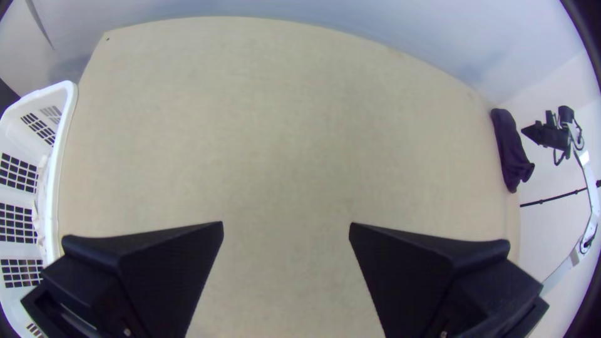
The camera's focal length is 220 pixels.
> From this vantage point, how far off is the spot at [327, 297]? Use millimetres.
Somewhere near 228 millimetres.
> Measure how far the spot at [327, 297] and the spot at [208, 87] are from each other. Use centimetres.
They're about 30.6 centimetres apart.
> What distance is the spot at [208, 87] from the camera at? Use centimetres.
25.5 centimetres.
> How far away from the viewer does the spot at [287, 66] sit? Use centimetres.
Depth: 28.8 centimetres.
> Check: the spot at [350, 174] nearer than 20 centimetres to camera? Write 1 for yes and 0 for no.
0
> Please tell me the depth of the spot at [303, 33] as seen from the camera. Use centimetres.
Approximately 31.4 centimetres.
